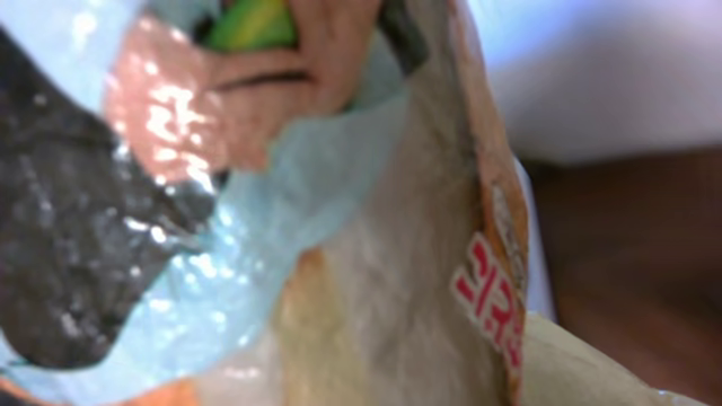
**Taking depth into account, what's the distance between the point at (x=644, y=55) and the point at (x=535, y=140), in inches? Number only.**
3.6

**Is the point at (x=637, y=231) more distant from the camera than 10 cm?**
Yes.

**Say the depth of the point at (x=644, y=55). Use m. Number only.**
0.211

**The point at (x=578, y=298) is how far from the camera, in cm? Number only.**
23.8

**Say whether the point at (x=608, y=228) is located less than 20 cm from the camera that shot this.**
No.

